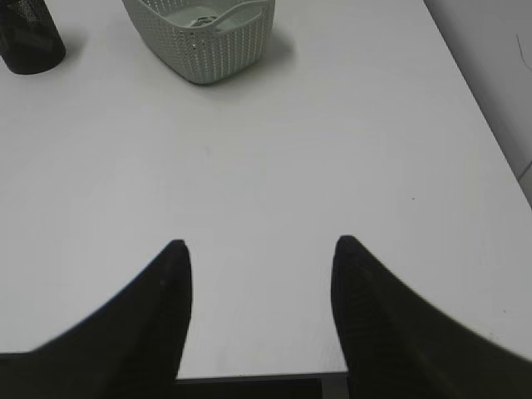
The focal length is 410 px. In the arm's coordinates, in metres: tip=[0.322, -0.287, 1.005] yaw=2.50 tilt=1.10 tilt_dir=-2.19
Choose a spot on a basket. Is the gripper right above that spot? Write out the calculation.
Basket: pixel (208, 39)
Going straight down, the gripper lands: below the image
Gap right in the image ≈ -0.062 m
Gap up in the image ≈ 0.360 m
Image right, in the arm's axes = (cos(yaw), sin(yaw)) = (cos(2.50), sin(2.50)) = (-0.801, 0.598)
Image up, in the arm's axes = (-sin(yaw), cos(yaw)) = (-0.598, -0.801)
Move = gap right * image right + gap up * image up = -0.062 * (-0.801, 0.598) + 0.360 * (-0.598, -0.801) = (-0.166, -0.325) m
Goal = tip + move = (0.322, -0.287) + (-0.166, -0.325) = (0.156, -0.612) m
Distance to move = sqrt((-0.166)^2 + (-0.325)^2) = 0.365 m
Lined up (within 0.02 m)? 0.365 >= 0.02, so no
